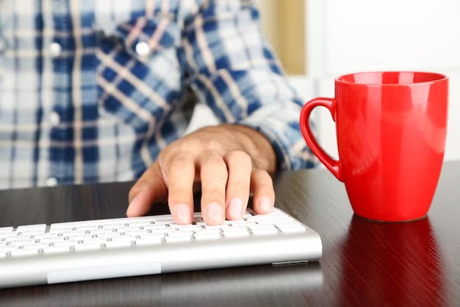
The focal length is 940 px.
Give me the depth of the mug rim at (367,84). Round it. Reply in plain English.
The mug rim at (367,84) is at a depth of 65cm.
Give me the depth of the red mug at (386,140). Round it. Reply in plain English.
The red mug at (386,140) is at a depth of 66cm.
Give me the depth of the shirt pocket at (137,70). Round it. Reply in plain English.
The shirt pocket at (137,70) is at a depth of 118cm.
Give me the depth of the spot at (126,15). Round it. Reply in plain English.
The spot at (126,15) is at a depth of 119cm.
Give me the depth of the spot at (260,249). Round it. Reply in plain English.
The spot at (260,249) is at a depth of 59cm.
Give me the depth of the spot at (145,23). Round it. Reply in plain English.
The spot at (145,23) is at a depth of 119cm.
